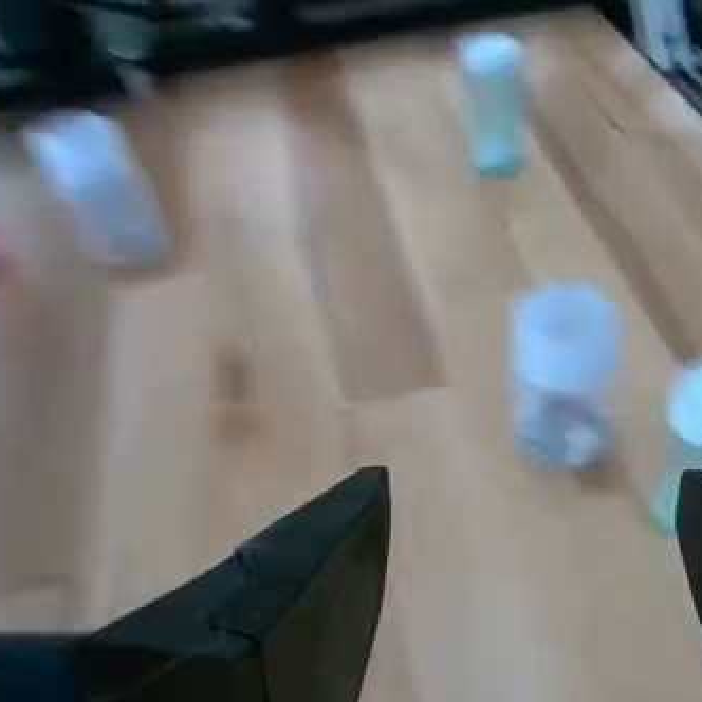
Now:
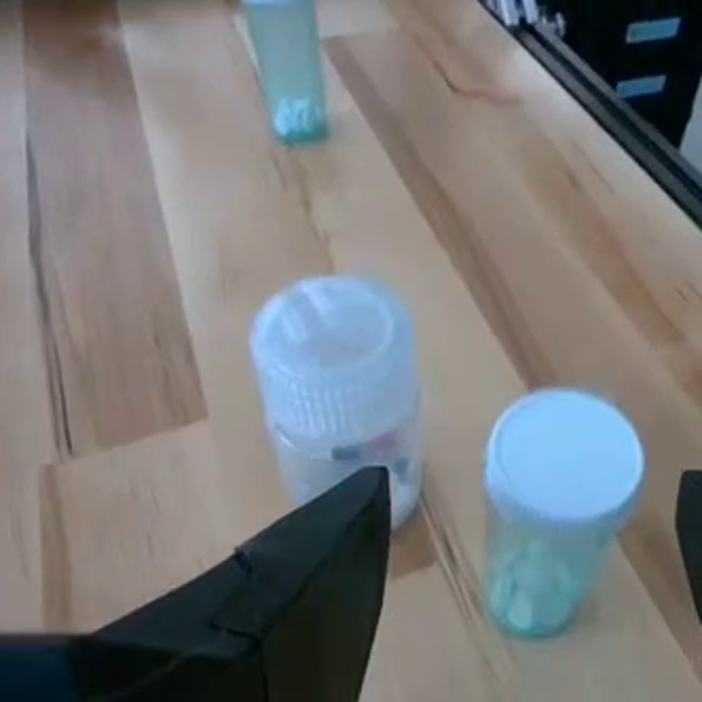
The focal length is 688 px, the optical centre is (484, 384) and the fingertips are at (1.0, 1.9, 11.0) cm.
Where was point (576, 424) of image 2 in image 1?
out of view
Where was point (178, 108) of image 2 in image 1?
[401, 150]
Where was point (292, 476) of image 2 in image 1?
[525, 418]
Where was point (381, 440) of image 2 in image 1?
[592, 392]
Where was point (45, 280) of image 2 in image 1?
[320, 279]
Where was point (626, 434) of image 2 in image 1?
out of view
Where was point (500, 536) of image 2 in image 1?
[673, 465]
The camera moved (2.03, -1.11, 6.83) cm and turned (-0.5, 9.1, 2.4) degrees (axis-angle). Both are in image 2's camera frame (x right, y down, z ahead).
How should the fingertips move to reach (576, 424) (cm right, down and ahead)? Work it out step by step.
In image 1: out of view, so can't triangulate
Depth ≈ 12.5 cm
Right of the camera = (x − centre x) × depth / focal length = (576 − 484) × 12.5 / 688 = 1.7 cm
Down from the camera = (y − centre y) × depth / focal length = (424 − 384) × 12.5 / 688 = 0.7 cm
Offset = (right, down, depth) − fingertips = (1.7, 0.7, 12.5) − (1.0, 1.9, 11.0) = (0.7, -1.2, 1.5) cm
Would closing now pinch that exact spot? no
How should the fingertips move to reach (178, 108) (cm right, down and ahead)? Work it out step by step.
In image 1: (401, 150)
Lens distortion: small
Corrected for the turn = (401, 150) rotated by (0.5, -9.1, -2.4) degrees = (276, 141)
Disparity in x = 276 − 178 = 98 px
Pixels from centre = 276 − 484 = -208 px
Depth = (focal length × move right − pixels from centre × move ahead) / disparity = (688 × 2.03 − (-208) × 6.83) / 98 = (1396.64 − (-1420.64)) / 98 = 2817.28 / 98 = 28.7 cm
Right of the camera ≈ -12.9 cm
Down from the camera ≈ -11.7 cm
Offset = (right, down, depth) − fingertips = (-12.9, -11.7, 28.7) − (1.0, 1.9, 11.0) = (-13.9, -13.6, 17.7) cm
Would closing now pinch that exact spot? no
